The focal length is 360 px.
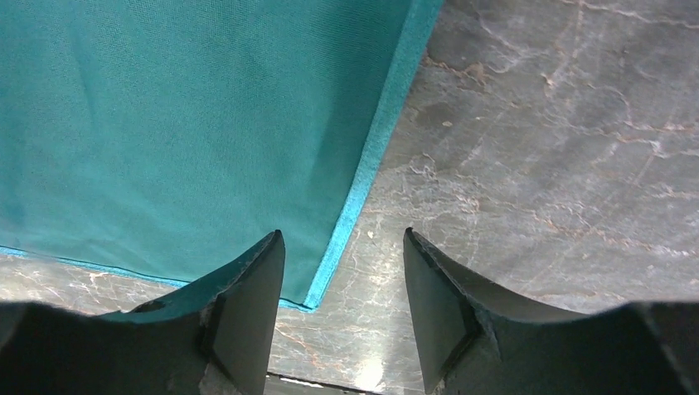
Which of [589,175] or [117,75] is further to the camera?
[589,175]

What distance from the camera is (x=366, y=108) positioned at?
138mm

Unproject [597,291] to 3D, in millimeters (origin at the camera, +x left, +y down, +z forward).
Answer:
(-152, 57, 219)

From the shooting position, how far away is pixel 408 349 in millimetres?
288

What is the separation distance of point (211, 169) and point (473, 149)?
0.382 ft

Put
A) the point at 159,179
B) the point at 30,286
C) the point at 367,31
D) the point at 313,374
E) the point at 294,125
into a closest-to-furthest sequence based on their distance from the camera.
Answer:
the point at 367,31 < the point at 294,125 < the point at 159,179 < the point at 30,286 < the point at 313,374

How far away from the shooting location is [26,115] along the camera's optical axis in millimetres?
148

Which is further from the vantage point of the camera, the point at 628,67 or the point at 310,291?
the point at 310,291

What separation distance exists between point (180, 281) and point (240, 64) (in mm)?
163

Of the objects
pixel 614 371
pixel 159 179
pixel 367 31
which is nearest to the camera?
pixel 614 371

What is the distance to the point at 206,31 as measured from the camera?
12.2 cm

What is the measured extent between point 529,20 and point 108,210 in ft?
0.687

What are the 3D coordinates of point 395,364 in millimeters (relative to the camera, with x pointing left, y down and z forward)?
(-40, 146, 310)

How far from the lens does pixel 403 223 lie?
0.607 ft

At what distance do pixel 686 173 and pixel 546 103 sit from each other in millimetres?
78

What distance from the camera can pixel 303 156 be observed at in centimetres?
15.7

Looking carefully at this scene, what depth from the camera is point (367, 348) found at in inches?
11.42

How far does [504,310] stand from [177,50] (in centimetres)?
13.1

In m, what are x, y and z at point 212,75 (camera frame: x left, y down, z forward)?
(0.051, -0.045, 0.133)

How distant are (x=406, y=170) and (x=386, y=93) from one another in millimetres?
40

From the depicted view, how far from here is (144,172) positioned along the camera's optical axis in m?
0.168

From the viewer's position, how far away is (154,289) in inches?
9.62

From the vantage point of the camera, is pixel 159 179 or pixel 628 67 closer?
pixel 628 67
